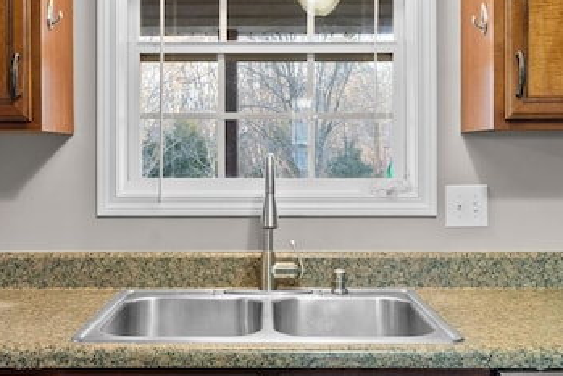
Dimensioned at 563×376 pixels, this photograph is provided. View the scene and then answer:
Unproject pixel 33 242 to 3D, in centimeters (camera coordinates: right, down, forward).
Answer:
(-72, 16, 212)

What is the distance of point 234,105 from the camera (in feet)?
7.35

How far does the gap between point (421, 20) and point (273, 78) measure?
470 millimetres

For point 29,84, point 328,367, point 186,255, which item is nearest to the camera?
point 328,367

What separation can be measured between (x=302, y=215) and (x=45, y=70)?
810 mm

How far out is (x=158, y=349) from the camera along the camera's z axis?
4.85ft

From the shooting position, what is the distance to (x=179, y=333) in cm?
203

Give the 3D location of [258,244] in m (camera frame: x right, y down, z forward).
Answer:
(-0.07, 0.16, 2.14)

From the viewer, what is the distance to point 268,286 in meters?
2.01

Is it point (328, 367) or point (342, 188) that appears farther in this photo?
point (342, 188)

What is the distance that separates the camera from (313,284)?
209 centimetres

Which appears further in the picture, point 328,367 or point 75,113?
point 75,113

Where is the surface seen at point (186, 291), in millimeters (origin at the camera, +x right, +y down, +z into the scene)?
(-265, 286, 2060)

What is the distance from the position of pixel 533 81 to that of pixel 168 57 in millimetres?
1053

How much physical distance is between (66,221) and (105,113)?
332mm

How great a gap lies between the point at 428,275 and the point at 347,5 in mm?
834

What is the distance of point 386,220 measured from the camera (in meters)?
2.14

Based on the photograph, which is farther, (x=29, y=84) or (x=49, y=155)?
(x=49, y=155)

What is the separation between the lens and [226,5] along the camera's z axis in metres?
2.21

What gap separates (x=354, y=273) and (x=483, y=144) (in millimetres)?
527

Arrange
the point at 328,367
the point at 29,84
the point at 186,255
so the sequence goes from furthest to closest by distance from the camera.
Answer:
1. the point at 186,255
2. the point at 29,84
3. the point at 328,367

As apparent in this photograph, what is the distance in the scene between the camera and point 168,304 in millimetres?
2027

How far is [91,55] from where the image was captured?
212 centimetres
